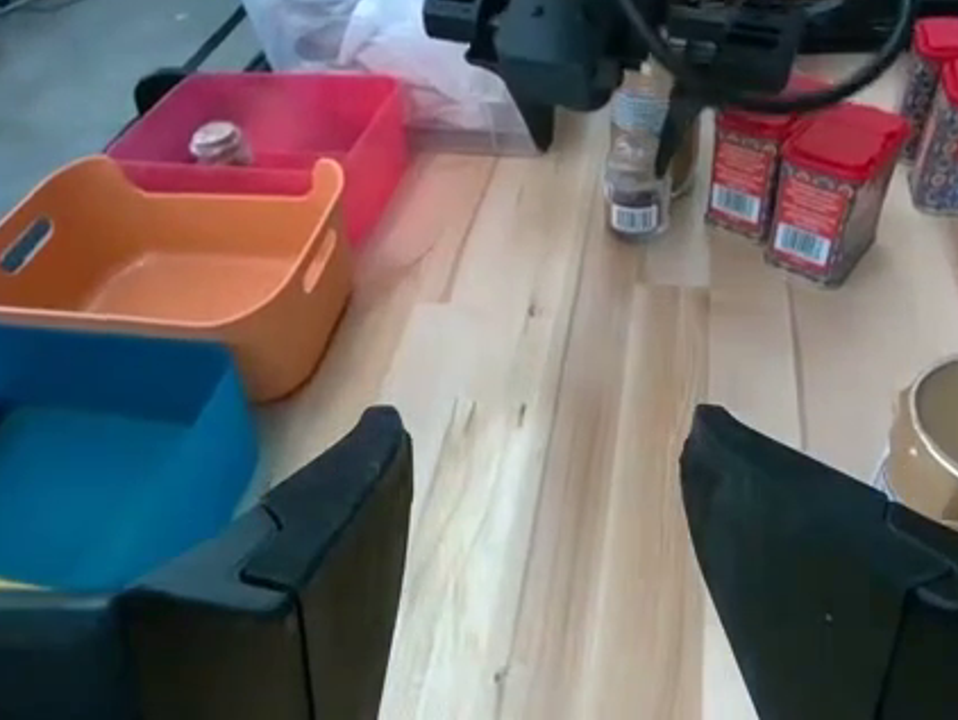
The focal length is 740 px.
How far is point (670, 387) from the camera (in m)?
0.390
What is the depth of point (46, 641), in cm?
3.6
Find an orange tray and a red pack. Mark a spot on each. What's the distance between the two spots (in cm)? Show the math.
Orange tray: pixel (110, 257), depth ≈ 50.6 cm
Red pack: pixel (841, 151), depth ≈ 38.3 cm
Gap in the image plane ≈ 44.6 cm
Depth gap = 50.6 - 38.3 = 12.3 cm
Distance = sqrt(gap in the image plane^2 + depth gap^2) = sqrt(44.6^2 + 12.3^2) = 46.3 cm
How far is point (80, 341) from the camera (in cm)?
38.2
